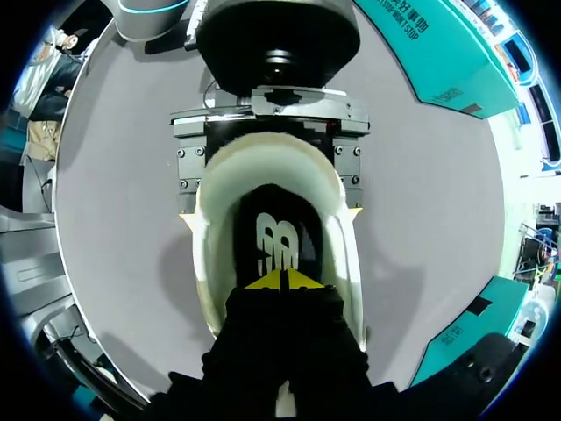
### Tell me whether the black insole @ (x=276, y=231) is closer to the camera than the point at (x=154, y=317).
yes

### how far away is the point at (x=154, y=317) from the black insole @ (x=276, y=231)
Use a full sentence.
The estimated distance from the point at (x=154, y=317) to the black insole @ (x=276, y=231) is 7.5 in.

### Which one is more in the foreground, the point at (x=314, y=287) or the point at (x=360, y=254)? Use a full sentence.
Looking at the point at (x=314, y=287) and the point at (x=360, y=254), the camera sits closer to the point at (x=314, y=287).

### i need the depth for the point at (x=200, y=328)
Use a full sentence.
Relative to the camera, the point at (x=200, y=328) sits at a depth of 6.0 in.

